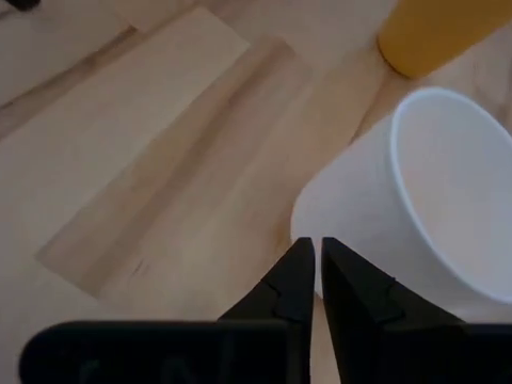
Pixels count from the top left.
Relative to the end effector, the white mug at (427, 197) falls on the right.
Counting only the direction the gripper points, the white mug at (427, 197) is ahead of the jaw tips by 6.0 cm.
